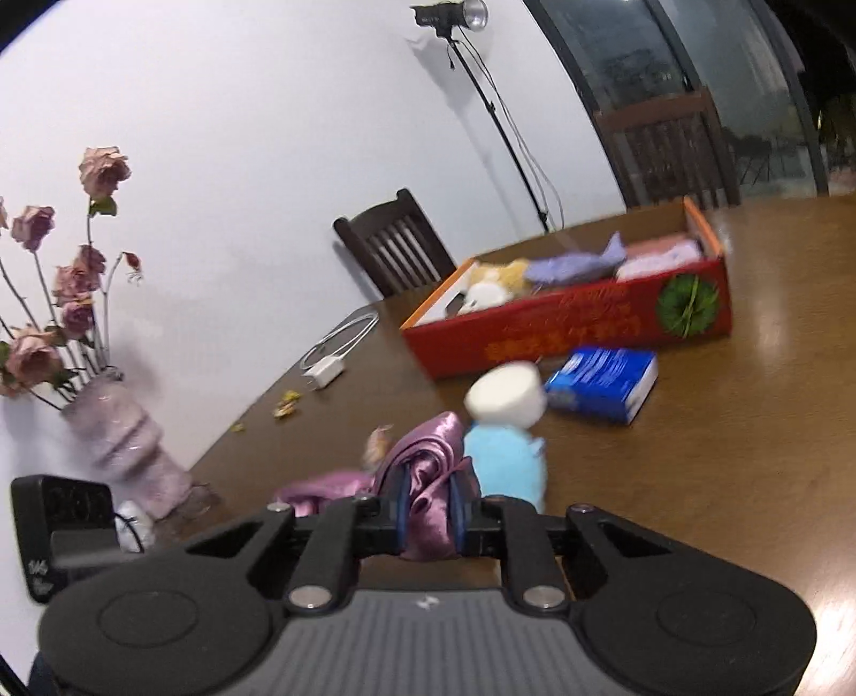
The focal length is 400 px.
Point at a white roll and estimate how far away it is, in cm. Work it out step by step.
Position in the image: (509, 395)
Edge pixels: (467, 410), (543, 388)
Span in the image = sqrt((543 - 467)^2 + (410 - 388)^2) = 79 px
Real span ≈ 6.2 cm
Depth = focal length * real span / span in the image = 400 * 6.2 / 79 = 31.4 cm
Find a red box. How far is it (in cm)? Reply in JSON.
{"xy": [685, 303], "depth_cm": 26.7}
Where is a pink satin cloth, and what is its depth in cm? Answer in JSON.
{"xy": [432, 448], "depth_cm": 12.9}
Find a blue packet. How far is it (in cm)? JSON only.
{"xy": [604, 383], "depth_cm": 26.2}
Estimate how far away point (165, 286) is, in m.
0.629
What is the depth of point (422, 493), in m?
0.125
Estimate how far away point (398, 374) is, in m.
0.519
